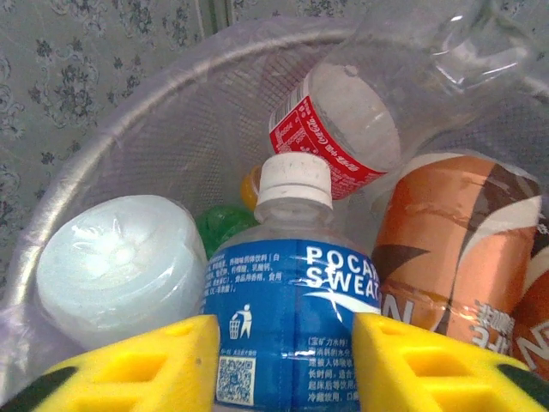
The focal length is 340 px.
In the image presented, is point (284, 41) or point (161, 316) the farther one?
point (284, 41)

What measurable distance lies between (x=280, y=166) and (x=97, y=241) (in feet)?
0.220

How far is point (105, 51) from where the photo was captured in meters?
0.308

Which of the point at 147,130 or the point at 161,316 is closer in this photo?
the point at 161,316

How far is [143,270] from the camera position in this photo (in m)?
0.108

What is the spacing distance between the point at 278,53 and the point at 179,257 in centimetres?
11.4

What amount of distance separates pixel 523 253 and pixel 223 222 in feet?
0.489

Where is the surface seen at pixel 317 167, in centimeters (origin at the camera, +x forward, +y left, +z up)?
(12.2, -1.4, 1.4)

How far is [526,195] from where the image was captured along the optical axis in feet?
0.417

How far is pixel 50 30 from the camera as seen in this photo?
0.815 feet

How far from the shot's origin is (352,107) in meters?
0.148

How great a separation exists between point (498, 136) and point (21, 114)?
323mm

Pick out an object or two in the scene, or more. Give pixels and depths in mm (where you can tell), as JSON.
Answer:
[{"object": "pale white bottle", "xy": [121, 267], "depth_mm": 108}, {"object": "open bin", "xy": [129, 120], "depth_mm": 140}, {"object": "green bottle", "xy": [221, 227], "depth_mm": 204}, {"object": "clear Coca-Cola bottle", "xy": [343, 129]}, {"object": "orange-label bottle", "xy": [455, 241], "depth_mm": 124}, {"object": "Pocari Sweat bottle", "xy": [292, 293], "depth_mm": 88}]

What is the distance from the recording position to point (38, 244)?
0.116 m

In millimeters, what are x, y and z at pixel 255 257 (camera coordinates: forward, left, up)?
(95, 7, -14)

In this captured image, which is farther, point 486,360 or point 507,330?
point 507,330

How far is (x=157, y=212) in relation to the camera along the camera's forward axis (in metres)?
0.120

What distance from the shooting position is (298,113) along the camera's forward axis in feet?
0.505
